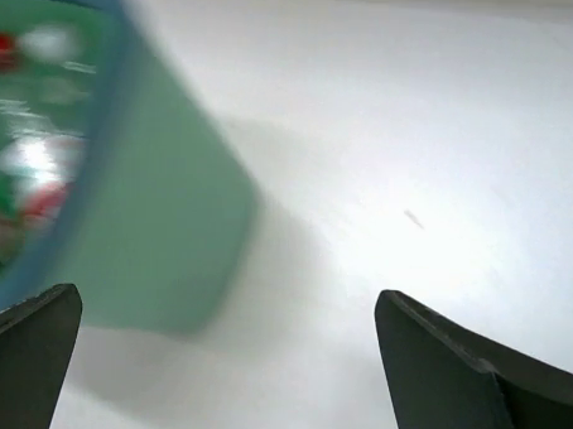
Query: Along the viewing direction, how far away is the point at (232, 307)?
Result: approximately 0.467 m
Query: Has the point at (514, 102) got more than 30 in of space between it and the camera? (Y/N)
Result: N
